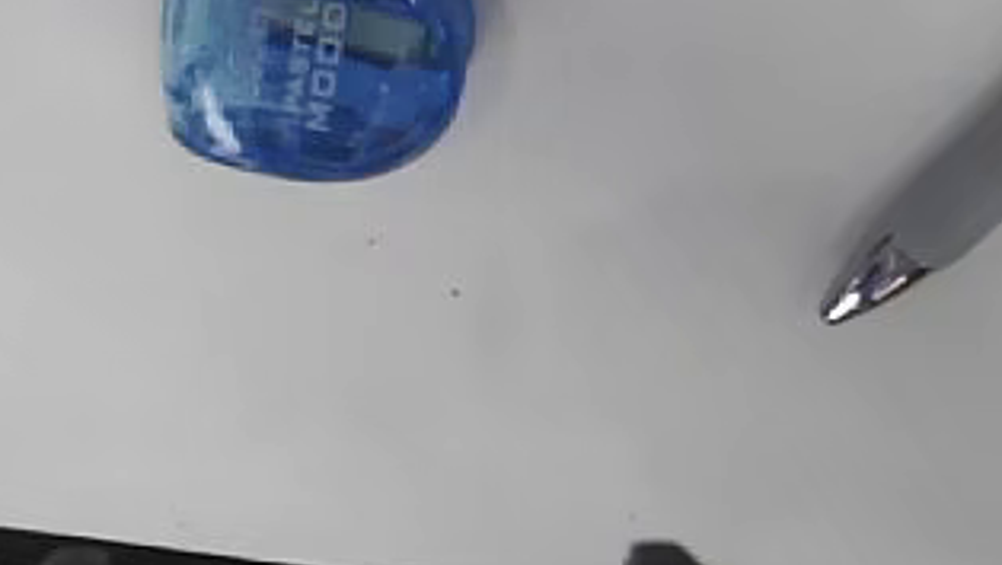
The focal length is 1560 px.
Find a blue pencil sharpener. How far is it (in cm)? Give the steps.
Pixel: (317, 4)
Endpoints: (166, 7), (468, 57)
Size in the image = sqrt((468 - 166)^2 + (57 - 7)^2) = 306 px
True size ≈ 4.0 cm
Depth = focal length * true size / size in the image = 1560 * 4.0 / 306 = 20.4 cm
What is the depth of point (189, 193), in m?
0.23
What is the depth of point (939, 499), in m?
0.24
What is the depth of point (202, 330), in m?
0.25
